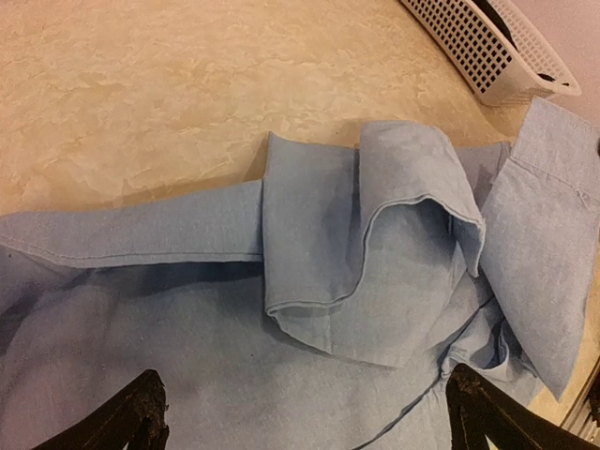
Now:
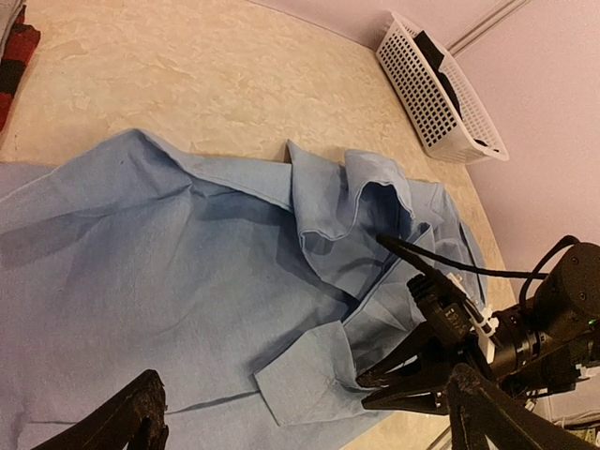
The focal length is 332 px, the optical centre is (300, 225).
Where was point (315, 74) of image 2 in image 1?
[309, 30]
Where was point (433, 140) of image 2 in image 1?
[486, 83]
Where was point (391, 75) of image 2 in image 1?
[416, 11]
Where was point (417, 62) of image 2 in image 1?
out of view
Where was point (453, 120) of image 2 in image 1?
[506, 53]
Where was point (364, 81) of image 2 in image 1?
[381, 24]
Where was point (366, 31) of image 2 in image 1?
out of view
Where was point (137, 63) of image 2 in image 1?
[55, 93]
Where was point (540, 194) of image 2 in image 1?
out of view
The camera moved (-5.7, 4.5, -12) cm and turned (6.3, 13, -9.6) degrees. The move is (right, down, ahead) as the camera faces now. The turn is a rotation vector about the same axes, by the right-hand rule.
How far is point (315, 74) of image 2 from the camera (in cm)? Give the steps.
Match in image 1: (309, 30)
Lens distortion: too large to triangulate
Depth ≈ 47.6 cm
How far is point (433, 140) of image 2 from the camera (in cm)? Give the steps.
Match in image 1: (486, 83)
Lens distortion: too large to triangulate
Depth ≈ 55.7 cm
